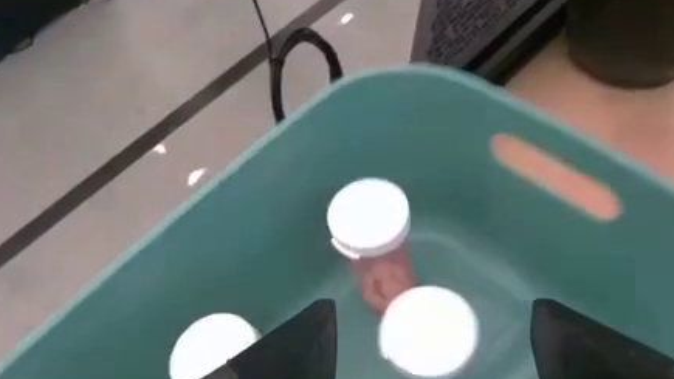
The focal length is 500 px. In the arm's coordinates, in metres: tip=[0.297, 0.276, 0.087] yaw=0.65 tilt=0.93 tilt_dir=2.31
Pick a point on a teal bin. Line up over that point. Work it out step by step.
Teal bin: at (637, 257)
Spot straight below the gripper: (442, 365)
Error right in the picture ~ 0.062 m
Error up in the picture ~ 0.036 m
Picture right, in the arm's axes = (cos(yaw), sin(yaw)) = (cos(0.65), sin(0.65)) = (0.796, 0.605)
Picture up, in the arm's axes = (-sin(yaw), cos(yaw)) = (-0.605, 0.796)
Move = error right * picture right + error up * picture up = 0.062 * (0.796, 0.605) + 0.036 * (-0.605, 0.796) = (0.028, 0.066) m
New position = tip + move = (0.297, 0.276) + (0.028, 0.066) = (0.325, 0.342) m
Distance to move = sqrt(0.028**2 + 0.066**2) = 0.072 m
Lined up before the move (within 0.02 m)? 0.072 >= 0.02, so no
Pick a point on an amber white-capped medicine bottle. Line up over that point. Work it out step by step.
Amber white-capped medicine bottle: at (367, 217)
Spot straight below the gripper: (442, 365)
Error right in the picture ~ -0.021 m
Error up in the picture ~ 0.049 m
Picture right, in the arm's axes = (cos(yaw), sin(yaw)) = (cos(0.65), sin(0.65)) = (0.796, 0.605)
Picture up, in the arm's axes = (-sin(yaw), cos(yaw)) = (-0.605, 0.796)
Move = error right * picture right + error up * picture up = -0.021 * (0.796, 0.605) + 0.049 * (-0.605, 0.796) = (-0.046, 0.026) m
New position = tip + move = (0.297, 0.276) + (-0.046, 0.026) = (0.251, 0.302) m
Distance to move = sqrt((-0.046)**2 + 0.026**2) = 0.053 m
Lined up before the move (within 0.02 m)? 0.053 >= 0.02, so no
